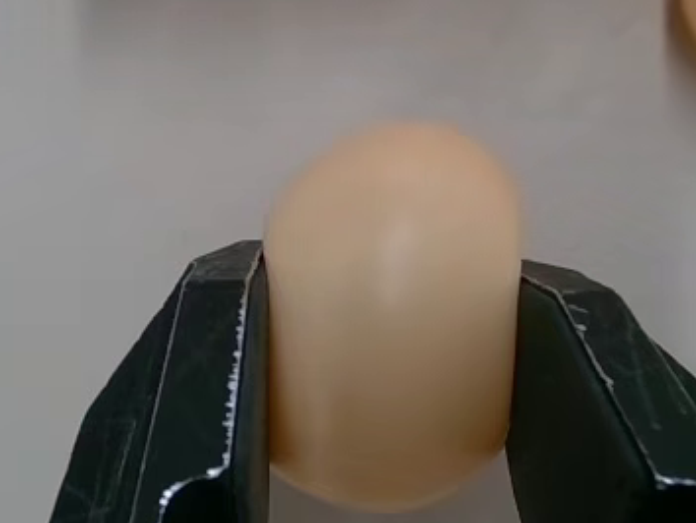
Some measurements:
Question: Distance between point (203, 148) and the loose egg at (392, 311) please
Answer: 2.3 inches

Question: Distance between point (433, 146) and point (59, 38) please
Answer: 2.8 inches

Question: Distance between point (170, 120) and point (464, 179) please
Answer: 2.3 inches

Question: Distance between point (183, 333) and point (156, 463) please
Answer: 0.6 inches

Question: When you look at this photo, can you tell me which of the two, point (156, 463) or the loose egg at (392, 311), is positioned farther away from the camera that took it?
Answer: The loose egg at (392, 311)

